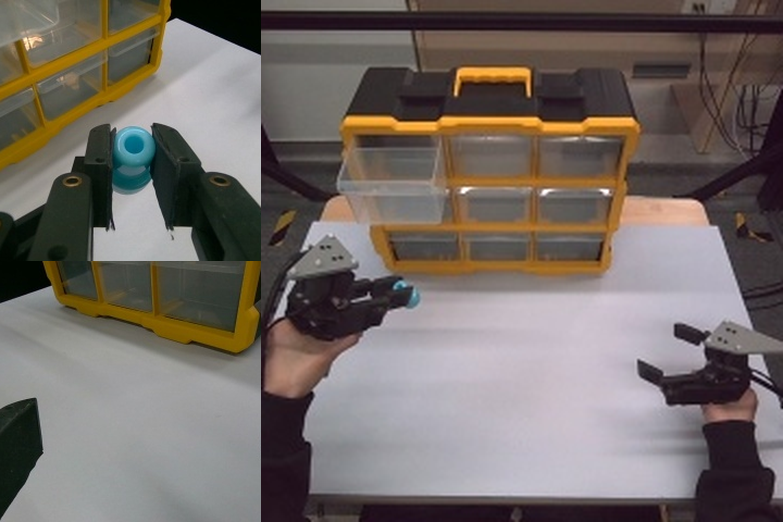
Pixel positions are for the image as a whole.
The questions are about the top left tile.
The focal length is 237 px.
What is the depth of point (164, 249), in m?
0.267
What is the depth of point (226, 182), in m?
0.070
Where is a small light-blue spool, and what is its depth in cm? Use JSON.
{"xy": [132, 158], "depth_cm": 9.3}
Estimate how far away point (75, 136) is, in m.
0.370
